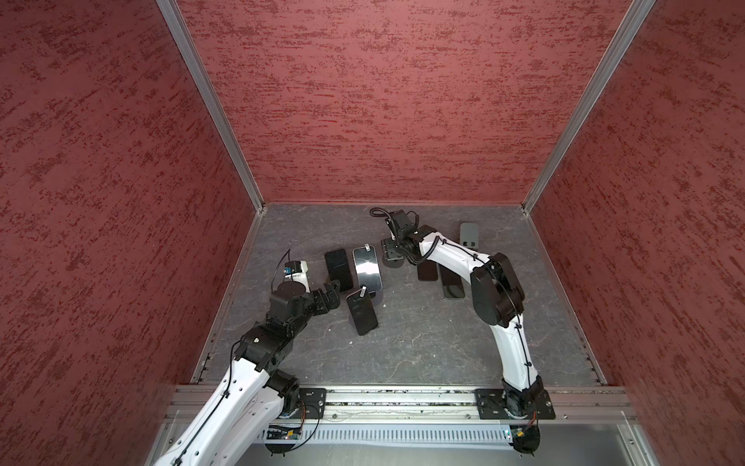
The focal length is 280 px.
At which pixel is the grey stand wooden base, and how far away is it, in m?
(469, 231), 1.038 m
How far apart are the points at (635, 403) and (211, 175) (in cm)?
140.7
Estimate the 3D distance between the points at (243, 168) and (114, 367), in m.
0.726
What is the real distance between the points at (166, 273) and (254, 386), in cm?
44.1
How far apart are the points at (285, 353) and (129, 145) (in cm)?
57.5
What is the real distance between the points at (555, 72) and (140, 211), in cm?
118.1
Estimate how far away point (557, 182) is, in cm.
107.5
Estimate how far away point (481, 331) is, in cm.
89.1
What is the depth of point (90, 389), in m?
0.546
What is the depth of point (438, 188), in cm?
120.0
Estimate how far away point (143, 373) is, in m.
0.668
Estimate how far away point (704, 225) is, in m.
0.589
